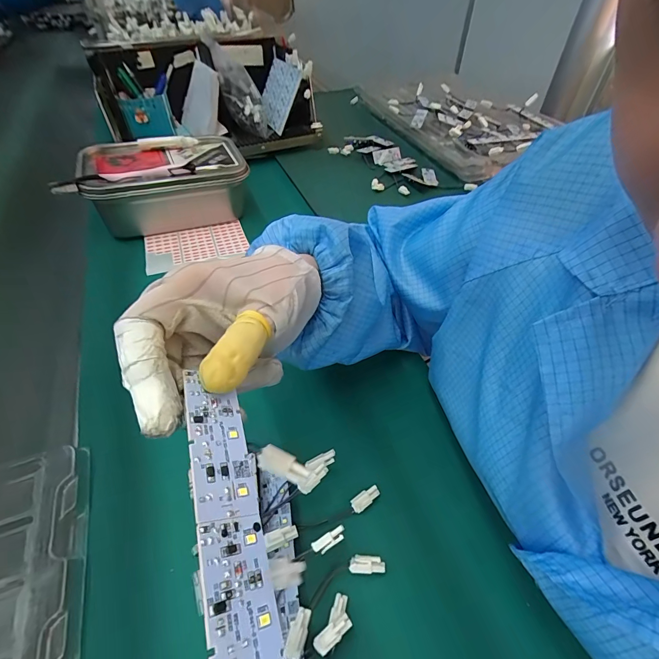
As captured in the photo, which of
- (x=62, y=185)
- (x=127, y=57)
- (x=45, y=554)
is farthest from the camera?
(x=127, y=57)

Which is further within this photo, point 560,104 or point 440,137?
point 560,104

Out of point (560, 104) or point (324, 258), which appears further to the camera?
point (560, 104)

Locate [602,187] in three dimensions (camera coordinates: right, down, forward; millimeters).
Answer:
(157, -82, 206)

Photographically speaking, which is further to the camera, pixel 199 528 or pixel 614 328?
pixel 614 328

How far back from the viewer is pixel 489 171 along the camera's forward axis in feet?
2.15

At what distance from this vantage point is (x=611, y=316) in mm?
175

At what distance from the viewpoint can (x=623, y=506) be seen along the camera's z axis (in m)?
0.18

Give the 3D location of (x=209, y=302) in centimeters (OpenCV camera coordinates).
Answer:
(-6.1, -1.4, 18.1)

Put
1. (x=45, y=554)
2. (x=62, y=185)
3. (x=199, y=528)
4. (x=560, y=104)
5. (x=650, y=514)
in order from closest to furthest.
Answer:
(x=199, y=528) < (x=650, y=514) < (x=45, y=554) < (x=62, y=185) < (x=560, y=104)

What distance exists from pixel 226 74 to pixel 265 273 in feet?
2.40

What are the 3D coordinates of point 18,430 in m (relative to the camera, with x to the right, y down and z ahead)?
(-0.705, 0.229, 0.813)

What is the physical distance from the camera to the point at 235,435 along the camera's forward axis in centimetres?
15.2

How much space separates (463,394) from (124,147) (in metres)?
0.63

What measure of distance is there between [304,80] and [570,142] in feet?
2.10

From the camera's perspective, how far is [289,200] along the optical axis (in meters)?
0.65

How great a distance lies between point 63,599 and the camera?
24.2 cm

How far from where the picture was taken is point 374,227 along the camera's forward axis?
39.1 centimetres

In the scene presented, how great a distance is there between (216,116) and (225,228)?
0.27 m

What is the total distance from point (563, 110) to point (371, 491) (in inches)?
66.15

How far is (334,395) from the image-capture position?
0.38m

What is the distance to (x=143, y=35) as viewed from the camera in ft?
2.73

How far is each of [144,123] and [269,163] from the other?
0.24 m
